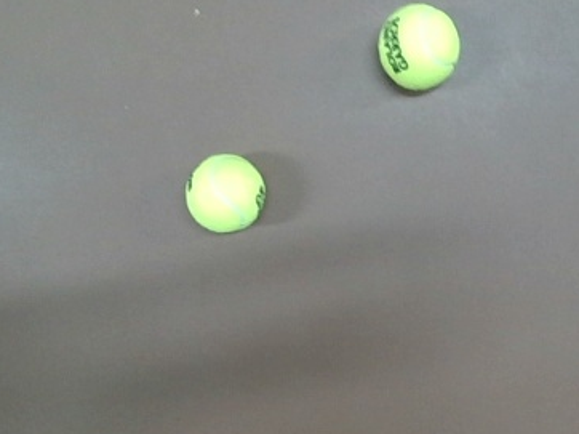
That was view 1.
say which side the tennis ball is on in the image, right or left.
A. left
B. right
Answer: B
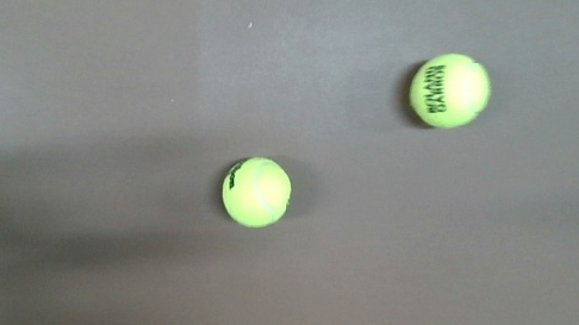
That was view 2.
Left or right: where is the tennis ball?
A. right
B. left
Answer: A
